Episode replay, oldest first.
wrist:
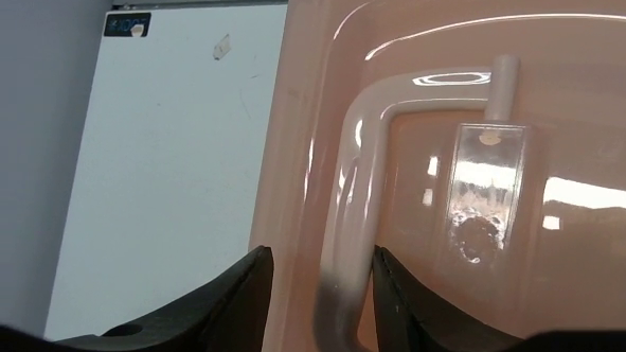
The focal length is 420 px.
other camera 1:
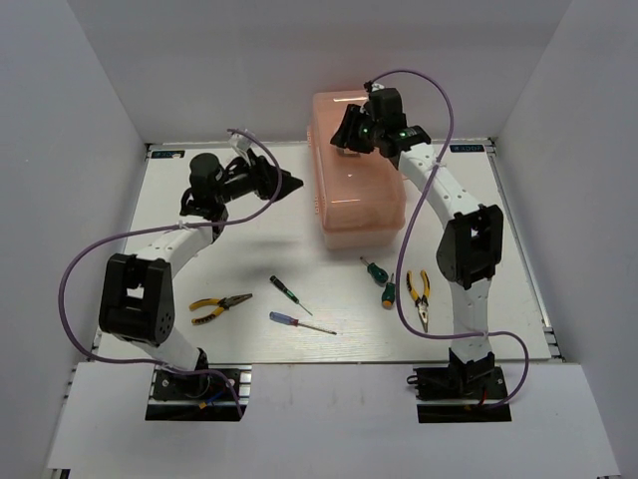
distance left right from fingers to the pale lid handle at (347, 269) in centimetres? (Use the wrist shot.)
right: 0.9cm
